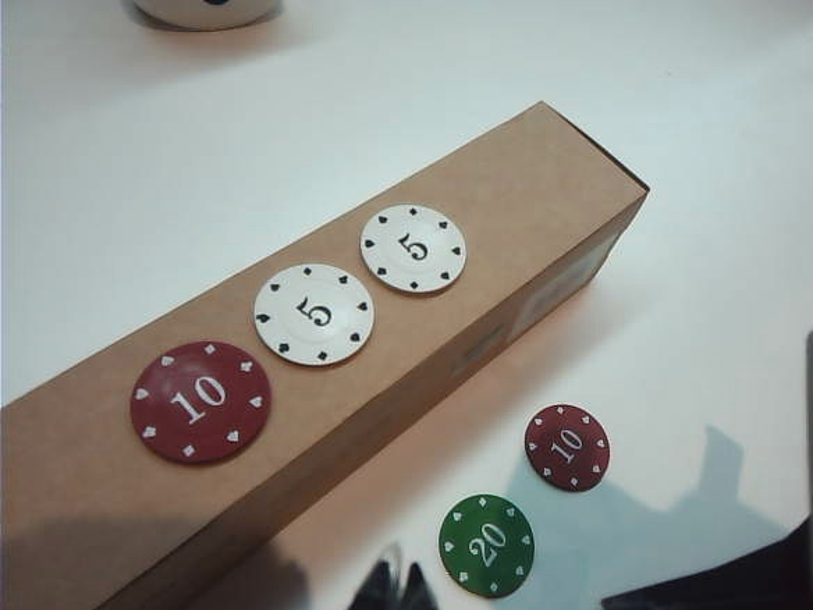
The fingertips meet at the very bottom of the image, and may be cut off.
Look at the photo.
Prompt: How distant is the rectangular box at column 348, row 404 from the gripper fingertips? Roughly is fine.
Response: 11 cm

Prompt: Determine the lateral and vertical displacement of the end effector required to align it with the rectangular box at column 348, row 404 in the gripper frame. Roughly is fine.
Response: 3 cm to the left, 4 cm down

